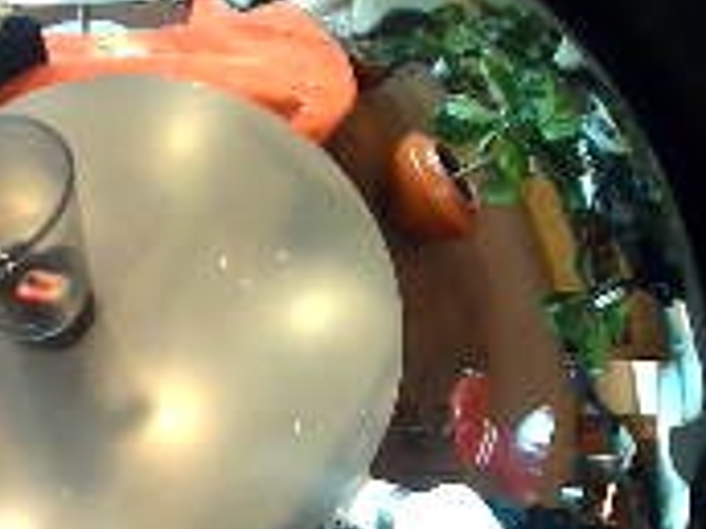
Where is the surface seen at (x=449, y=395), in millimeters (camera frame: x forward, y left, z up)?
(2144, -710, -794)

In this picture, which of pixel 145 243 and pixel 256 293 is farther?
pixel 256 293

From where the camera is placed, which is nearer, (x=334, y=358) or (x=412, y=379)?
(x=334, y=358)

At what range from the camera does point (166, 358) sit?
327mm

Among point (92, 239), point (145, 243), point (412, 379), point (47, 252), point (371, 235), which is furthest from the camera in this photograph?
point (412, 379)

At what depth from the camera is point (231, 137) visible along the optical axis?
566 mm

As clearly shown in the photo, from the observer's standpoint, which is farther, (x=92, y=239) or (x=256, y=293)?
(x=256, y=293)

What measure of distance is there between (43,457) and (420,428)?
197.5cm

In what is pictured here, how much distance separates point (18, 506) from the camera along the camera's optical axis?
0.117 metres

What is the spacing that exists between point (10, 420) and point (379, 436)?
595 millimetres

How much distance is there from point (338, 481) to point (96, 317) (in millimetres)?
459

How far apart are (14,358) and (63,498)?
19.2cm

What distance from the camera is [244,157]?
56.0 cm

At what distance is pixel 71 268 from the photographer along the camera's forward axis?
15.1 centimetres

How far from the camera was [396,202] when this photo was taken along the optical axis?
210.5 centimetres

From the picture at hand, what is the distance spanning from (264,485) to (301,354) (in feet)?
0.686

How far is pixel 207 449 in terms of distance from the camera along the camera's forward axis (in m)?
0.317

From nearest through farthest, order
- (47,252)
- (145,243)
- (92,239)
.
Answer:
(47,252) < (92,239) < (145,243)

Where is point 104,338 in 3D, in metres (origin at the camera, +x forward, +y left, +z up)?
(0.282, 0.287, -0.070)

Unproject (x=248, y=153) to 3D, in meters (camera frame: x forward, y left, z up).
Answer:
(0.572, 0.165, 0.208)

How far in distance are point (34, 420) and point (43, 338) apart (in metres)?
0.131

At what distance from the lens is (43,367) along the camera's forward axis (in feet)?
0.701

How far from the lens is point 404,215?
6.913 feet
